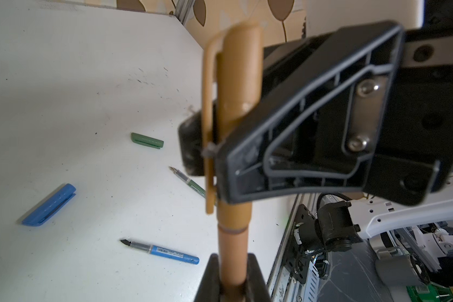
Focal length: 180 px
Which direction, right or left from the camera's perspective, does the tan-brown pen located at (234, 49) travel if someone pushes it directly toward the blue pen located at (153, 249)? -> left
Suppose the blue pen located at (153, 249) stays put and the gripper edges right from the camera's view. Does the gap between them shrink? -> no
If x runs from the photo's left edge rightward, is the tan-brown pen located at (234, 49)'s x minus the green cap located at (140, 139)'s x negative? -> no
If the two objects were slid sideways until they lined up along the camera's line of sight, which would block the other from view, the tan-brown pen located at (234, 49) or the green cap located at (140, 139)? -> the tan-brown pen
Scanning this photo from bottom to top, which do you reach first, the blue pen located at (153, 249) or the dark green pen located at (191, 183)? -> the blue pen
